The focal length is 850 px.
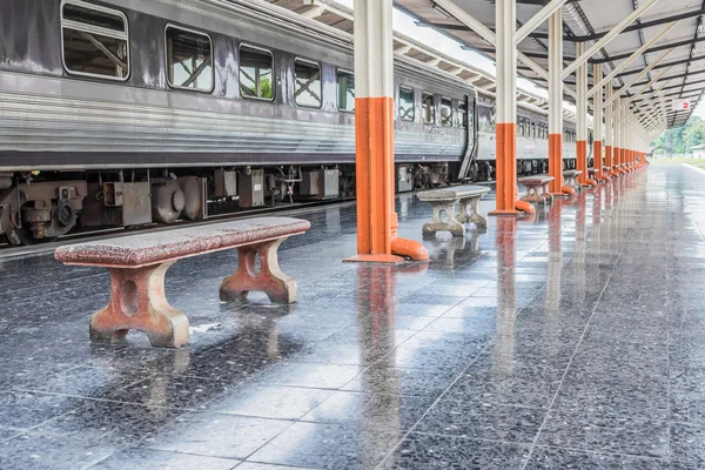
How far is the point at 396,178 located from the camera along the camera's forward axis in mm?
22266

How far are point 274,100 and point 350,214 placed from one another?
2.76m

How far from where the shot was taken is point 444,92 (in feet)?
79.0

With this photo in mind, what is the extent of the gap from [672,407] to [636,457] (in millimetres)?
717

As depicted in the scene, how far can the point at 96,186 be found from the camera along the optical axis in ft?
37.5

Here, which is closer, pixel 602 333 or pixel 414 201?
pixel 602 333

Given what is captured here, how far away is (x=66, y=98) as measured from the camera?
959 cm

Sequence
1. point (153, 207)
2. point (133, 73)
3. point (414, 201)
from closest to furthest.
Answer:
point (133, 73), point (153, 207), point (414, 201)

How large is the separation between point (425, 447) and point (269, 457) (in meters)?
0.61

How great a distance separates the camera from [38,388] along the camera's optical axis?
13.9 ft

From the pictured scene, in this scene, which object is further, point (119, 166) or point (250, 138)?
point (250, 138)

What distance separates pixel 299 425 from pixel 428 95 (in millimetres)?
19511

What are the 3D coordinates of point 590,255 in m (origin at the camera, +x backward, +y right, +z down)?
(-9.26, 2.59, 0.22)

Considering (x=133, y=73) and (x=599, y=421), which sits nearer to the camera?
(x=599, y=421)

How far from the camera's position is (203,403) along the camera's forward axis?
13.0 ft

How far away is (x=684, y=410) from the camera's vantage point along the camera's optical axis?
372 centimetres

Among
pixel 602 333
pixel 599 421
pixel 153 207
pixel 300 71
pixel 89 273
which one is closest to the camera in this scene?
pixel 599 421

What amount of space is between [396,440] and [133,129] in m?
8.23

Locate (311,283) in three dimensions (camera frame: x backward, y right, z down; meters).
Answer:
(-7.52, -0.36, 0.43)

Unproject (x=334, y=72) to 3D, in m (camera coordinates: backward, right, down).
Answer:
(-16.55, -0.35, -3.17)

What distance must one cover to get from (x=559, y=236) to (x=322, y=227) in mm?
3666

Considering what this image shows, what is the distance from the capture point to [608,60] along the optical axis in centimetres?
3041

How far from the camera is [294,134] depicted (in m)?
15.0
